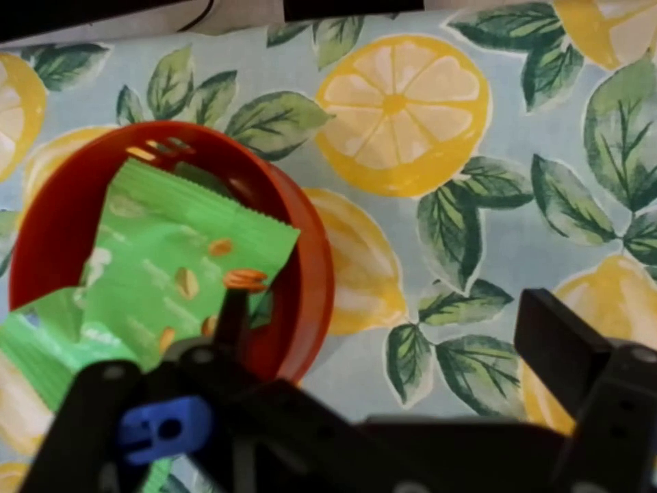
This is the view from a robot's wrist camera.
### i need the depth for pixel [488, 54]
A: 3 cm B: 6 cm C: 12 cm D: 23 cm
D

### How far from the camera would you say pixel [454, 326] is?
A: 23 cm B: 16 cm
A

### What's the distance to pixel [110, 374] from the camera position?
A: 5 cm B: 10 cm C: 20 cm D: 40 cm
B

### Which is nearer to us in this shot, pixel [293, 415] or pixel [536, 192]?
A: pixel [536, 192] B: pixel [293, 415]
B

